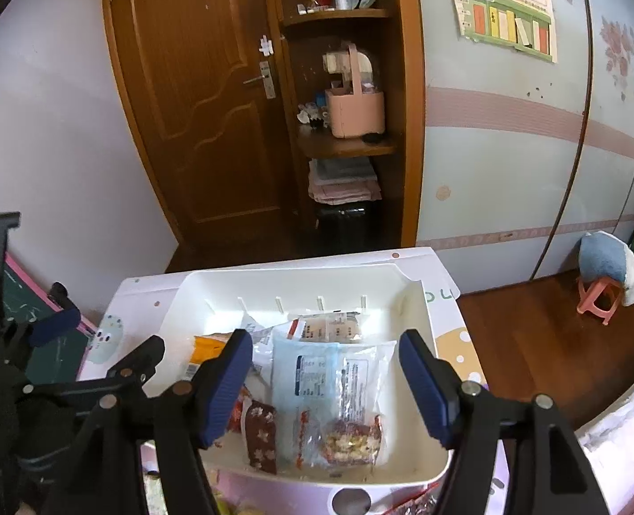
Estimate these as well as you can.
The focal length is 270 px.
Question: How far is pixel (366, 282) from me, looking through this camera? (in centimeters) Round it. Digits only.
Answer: 35

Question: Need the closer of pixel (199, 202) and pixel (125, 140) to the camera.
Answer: pixel (125, 140)

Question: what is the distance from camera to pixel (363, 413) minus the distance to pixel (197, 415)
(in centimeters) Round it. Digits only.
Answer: 16

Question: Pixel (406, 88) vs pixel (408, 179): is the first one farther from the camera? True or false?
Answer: false

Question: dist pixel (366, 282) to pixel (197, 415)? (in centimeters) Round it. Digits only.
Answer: 30

